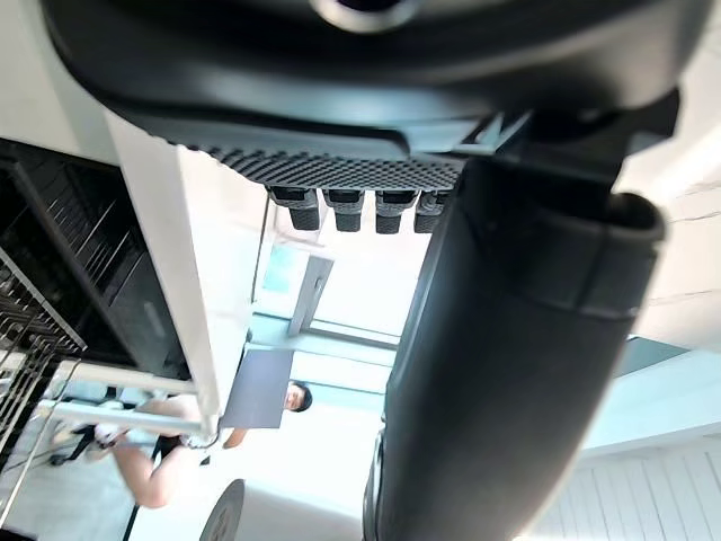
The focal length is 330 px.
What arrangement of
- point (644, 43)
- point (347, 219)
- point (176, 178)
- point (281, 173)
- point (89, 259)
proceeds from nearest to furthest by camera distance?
point (644, 43) → point (281, 173) → point (347, 219) → point (176, 178) → point (89, 259)

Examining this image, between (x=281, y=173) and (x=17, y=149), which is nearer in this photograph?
(x=281, y=173)

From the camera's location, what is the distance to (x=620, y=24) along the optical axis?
0.04 metres

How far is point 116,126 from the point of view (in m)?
0.20

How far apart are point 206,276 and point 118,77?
34.8 cm

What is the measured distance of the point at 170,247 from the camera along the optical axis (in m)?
0.29

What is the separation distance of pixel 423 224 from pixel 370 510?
0.366 ft

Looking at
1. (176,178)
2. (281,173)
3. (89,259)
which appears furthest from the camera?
(89,259)

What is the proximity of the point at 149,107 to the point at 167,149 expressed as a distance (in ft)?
0.67

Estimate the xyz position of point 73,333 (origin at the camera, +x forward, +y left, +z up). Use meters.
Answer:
(0.574, 0.525, -0.080)

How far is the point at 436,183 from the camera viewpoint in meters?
0.09

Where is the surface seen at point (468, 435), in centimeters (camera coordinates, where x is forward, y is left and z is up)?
(4.6, -1.3, -2.0)

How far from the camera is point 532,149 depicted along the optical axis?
44 mm

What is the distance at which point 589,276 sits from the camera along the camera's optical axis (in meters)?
0.04

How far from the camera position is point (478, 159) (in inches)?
1.94

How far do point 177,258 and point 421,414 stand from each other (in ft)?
1.06

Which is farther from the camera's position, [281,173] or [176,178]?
[176,178]

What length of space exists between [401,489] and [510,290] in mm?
37

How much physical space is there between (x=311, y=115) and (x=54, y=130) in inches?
12.59

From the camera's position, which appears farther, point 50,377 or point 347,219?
point 50,377

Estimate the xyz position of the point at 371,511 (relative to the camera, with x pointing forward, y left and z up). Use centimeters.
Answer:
(6.5, 0.1, -4.4)

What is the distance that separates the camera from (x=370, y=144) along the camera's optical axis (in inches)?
2.10

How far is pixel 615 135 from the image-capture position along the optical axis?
0.04 m
